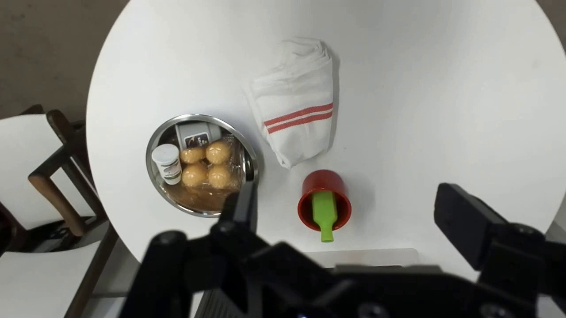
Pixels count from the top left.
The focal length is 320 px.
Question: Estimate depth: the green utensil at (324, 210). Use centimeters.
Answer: Roughly 54.3cm from the viewpoint.

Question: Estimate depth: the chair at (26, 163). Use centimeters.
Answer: Roughly 118.4cm from the viewpoint.

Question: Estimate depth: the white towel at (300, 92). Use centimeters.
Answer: Roughly 52.4cm from the viewpoint.

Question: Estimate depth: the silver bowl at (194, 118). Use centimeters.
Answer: Roughly 52.2cm from the viewpoint.

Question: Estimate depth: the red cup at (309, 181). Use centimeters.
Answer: Roughly 57.9cm from the viewpoint.

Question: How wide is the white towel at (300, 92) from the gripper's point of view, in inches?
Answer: Best guess: 5.6in.

